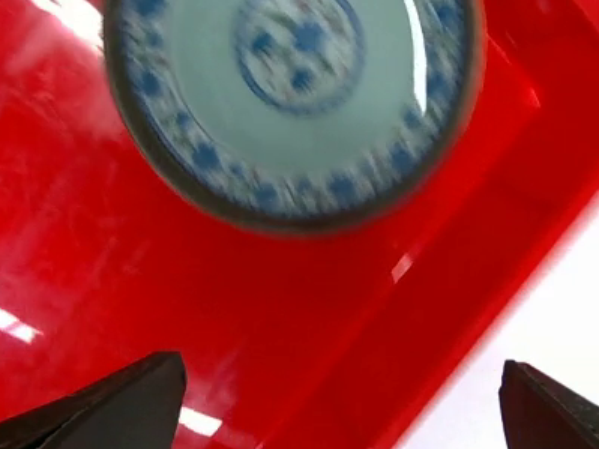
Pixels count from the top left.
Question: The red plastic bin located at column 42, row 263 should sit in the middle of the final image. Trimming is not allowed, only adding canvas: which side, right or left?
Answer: left

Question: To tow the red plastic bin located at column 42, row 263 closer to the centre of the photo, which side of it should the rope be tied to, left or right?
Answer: right

